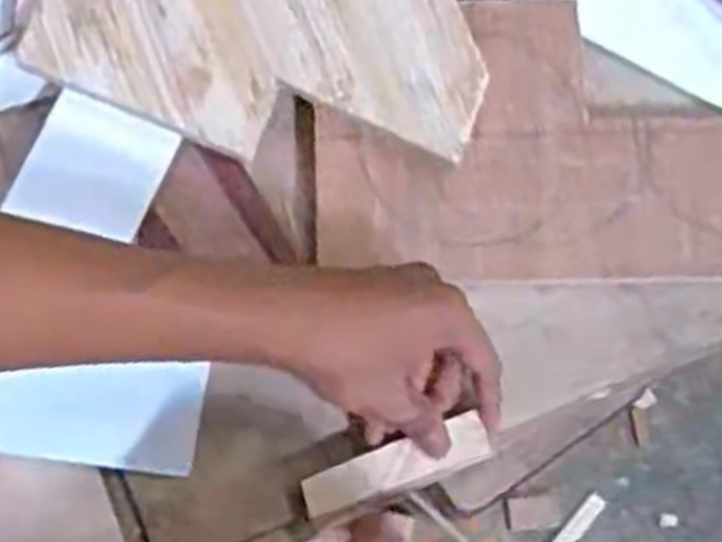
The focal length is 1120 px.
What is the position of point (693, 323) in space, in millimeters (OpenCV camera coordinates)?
(180, 29, 601)

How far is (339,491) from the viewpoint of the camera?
576mm

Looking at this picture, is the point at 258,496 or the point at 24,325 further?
the point at 258,496

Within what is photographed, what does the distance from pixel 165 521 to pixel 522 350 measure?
0.212 meters

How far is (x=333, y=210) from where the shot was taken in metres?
0.617

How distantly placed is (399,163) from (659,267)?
150mm

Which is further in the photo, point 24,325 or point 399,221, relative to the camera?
point 399,221

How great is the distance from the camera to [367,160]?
617mm

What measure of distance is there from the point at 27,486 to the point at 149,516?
0.067 meters

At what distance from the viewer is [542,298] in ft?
2.007

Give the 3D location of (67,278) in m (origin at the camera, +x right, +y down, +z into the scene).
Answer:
(-0.110, 0.003, 0.427)

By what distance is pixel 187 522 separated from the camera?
0.598 metres

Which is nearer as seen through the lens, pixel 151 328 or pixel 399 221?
pixel 151 328

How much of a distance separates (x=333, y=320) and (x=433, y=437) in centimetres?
10.0

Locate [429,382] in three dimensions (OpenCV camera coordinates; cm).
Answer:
(3.6, 5.8, 58.6)

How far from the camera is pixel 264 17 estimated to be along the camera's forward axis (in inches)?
23.97

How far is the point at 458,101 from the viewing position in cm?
59.7

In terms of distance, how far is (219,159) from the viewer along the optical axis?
0.612 meters

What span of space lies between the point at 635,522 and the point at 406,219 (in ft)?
2.922

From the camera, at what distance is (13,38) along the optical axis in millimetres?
633

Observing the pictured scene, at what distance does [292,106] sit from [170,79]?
68 mm
